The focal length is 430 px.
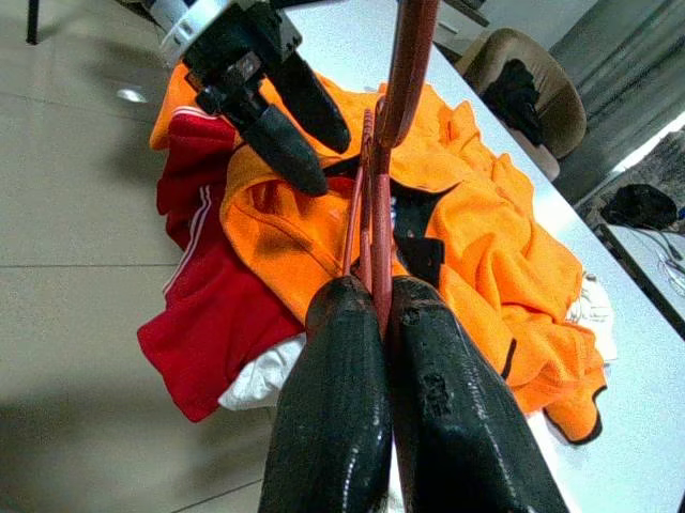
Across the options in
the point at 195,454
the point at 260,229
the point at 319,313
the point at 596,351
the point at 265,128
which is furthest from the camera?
the point at 195,454

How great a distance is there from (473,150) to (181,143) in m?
0.428

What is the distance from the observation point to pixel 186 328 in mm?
344

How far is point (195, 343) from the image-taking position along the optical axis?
344 mm

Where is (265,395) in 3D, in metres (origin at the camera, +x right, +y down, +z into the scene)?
(-0.058, 0.109, 0.326)

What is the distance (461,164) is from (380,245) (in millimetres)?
368

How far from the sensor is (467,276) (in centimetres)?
35.3

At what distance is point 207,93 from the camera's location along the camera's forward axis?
21.7 centimetres

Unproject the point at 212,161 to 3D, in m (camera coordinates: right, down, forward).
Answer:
(-0.106, -0.073, 0.350)

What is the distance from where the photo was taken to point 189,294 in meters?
0.354

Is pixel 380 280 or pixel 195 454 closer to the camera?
pixel 380 280

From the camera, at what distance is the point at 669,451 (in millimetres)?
475

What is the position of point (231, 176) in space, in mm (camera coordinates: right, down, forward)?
(-79, -53, 307)

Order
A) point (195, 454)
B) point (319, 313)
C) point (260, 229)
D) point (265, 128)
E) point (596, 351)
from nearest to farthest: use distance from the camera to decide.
point (319, 313) < point (265, 128) < point (260, 229) < point (596, 351) < point (195, 454)

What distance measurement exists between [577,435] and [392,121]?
0.404m

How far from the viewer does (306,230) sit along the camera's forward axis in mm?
317

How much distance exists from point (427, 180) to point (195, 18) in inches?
9.11

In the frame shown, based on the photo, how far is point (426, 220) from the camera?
365 mm

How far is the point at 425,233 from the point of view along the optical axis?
0.359m

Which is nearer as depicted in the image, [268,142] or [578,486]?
[268,142]

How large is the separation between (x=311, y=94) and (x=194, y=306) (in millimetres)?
183

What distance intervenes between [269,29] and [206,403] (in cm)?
29.2

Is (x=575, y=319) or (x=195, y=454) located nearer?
(x=575, y=319)
